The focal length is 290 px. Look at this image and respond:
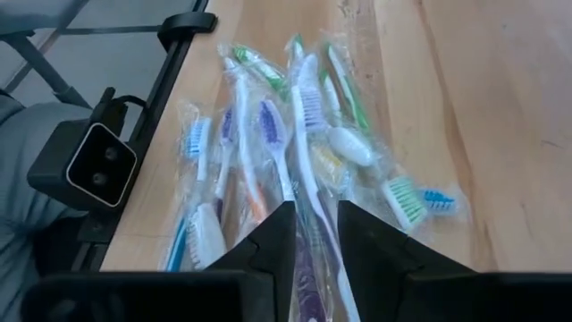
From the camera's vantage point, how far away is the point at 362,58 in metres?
0.25

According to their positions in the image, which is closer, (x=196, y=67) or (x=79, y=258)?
(x=79, y=258)

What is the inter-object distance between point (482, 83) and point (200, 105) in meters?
0.23

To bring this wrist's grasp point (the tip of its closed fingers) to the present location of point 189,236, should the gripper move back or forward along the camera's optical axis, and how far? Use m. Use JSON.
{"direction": "forward", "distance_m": 0.043}

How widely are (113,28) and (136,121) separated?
2.04 metres

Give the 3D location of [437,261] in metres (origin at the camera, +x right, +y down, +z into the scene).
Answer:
(0.032, 0.021, 0.061)

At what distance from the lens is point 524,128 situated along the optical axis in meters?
0.20

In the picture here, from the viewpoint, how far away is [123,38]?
5.683ft

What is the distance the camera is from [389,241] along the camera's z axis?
0.07 metres

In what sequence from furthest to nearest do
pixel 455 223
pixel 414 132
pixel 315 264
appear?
pixel 414 132 → pixel 455 223 → pixel 315 264

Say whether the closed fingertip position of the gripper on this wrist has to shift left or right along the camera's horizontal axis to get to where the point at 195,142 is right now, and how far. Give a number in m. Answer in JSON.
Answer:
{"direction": "left", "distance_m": 0.073}

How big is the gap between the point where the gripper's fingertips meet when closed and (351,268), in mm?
27

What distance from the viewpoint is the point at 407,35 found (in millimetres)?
261

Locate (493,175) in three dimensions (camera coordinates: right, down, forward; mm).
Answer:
(131, 9, 182)

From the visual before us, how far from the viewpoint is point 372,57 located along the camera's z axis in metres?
0.25

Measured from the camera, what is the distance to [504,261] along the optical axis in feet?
0.51

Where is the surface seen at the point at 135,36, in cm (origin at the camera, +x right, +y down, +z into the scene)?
(-92.3, -76.3, 174.0)

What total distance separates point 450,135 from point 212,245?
172 mm

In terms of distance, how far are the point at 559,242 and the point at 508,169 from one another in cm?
4.8

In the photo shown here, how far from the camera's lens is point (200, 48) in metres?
0.28

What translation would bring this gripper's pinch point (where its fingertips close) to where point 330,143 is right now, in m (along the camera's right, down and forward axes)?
(0.015, -0.029, 0.061)

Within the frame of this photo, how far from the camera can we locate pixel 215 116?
23.3cm

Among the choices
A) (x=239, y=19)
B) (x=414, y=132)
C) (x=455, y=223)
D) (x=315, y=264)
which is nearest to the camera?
(x=315, y=264)

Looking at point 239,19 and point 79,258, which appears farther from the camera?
point 239,19

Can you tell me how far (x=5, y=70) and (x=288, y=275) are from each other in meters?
2.12

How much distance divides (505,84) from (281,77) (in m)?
0.17

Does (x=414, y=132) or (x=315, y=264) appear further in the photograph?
(x=414, y=132)
